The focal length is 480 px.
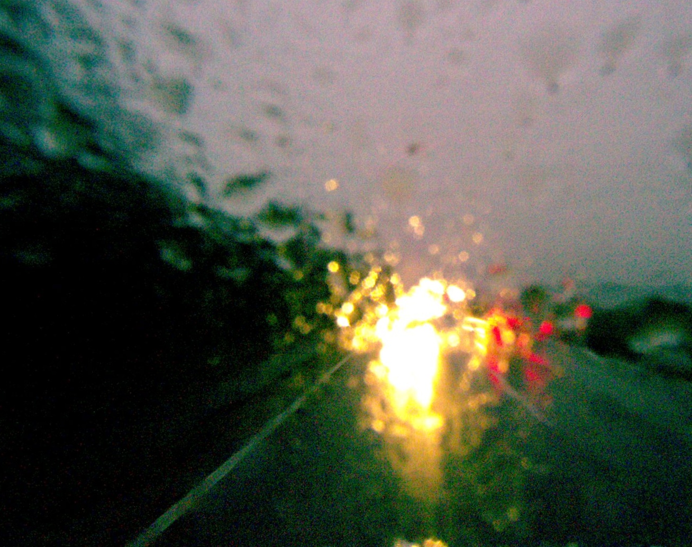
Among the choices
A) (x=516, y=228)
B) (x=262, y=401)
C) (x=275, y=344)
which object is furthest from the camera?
(x=275, y=344)

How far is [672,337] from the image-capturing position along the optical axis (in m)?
27.7

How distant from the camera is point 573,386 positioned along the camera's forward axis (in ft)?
27.9

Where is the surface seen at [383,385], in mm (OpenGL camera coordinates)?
(726, -2163, -9181)

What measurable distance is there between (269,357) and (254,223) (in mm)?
17065

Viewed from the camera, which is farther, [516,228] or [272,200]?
[272,200]

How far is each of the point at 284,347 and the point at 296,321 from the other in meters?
11.9

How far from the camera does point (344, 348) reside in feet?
58.0

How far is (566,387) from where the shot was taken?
8.47 metres

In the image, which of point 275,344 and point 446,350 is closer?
point 446,350

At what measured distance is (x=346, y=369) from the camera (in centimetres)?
1167

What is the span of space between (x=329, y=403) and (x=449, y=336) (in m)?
13.3

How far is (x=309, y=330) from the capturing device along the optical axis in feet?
101

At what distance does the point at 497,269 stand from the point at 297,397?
23.0 ft

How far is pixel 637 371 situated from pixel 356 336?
563 inches

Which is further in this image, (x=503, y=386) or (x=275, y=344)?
(x=275, y=344)

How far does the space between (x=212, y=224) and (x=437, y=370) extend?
1373cm

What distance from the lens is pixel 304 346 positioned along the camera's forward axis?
20.4 meters

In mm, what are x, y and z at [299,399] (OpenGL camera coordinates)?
(-794, -2182, -8404)

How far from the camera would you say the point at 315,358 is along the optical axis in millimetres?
14638

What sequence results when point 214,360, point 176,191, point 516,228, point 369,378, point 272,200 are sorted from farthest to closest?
point 272,200
point 214,360
point 176,191
point 369,378
point 516,228

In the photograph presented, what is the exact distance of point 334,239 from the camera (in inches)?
1364

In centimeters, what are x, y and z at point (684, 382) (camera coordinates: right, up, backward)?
(739, -236, -953)
